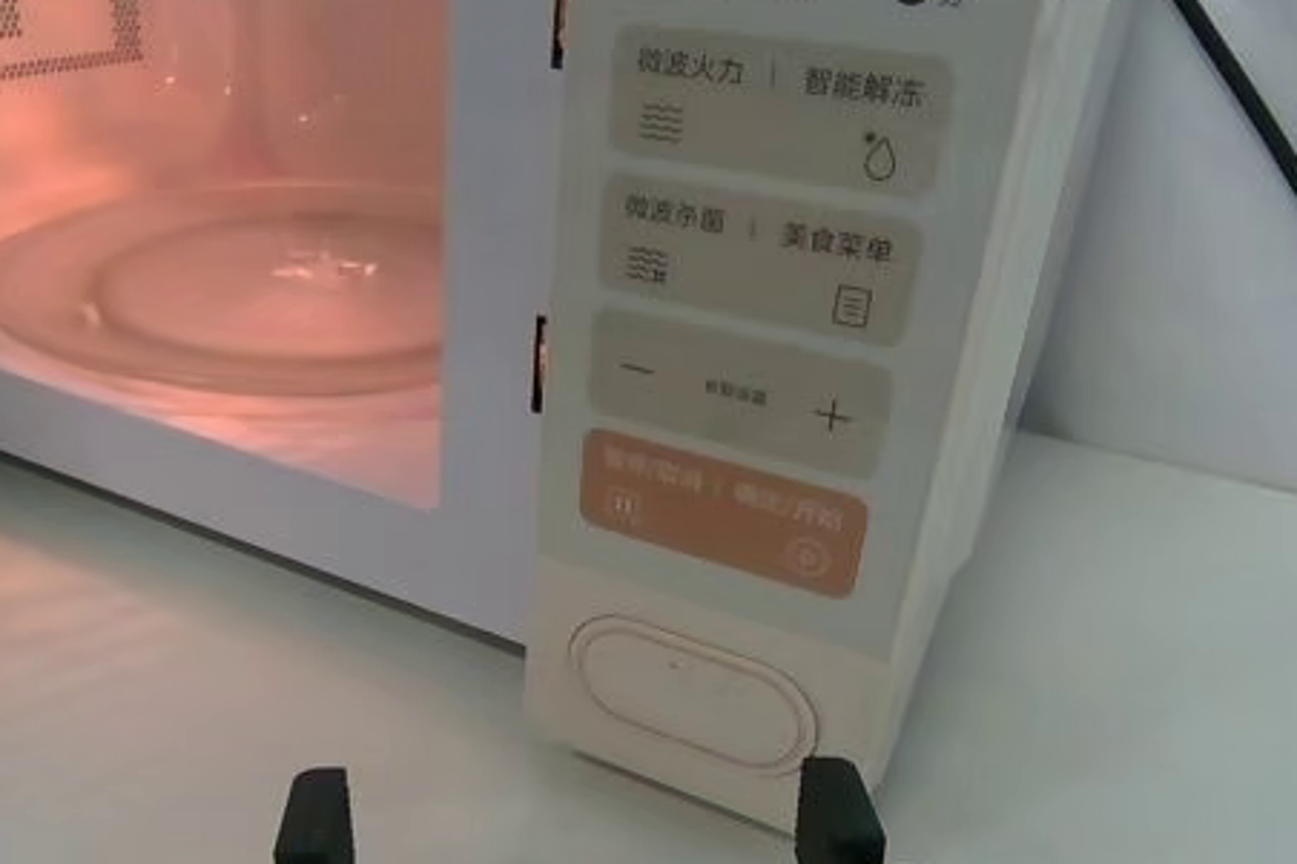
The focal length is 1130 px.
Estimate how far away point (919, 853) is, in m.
0.268
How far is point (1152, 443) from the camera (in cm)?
47.0
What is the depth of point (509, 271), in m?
0.235
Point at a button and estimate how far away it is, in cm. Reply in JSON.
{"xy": [684, 690], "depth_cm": 24.9}
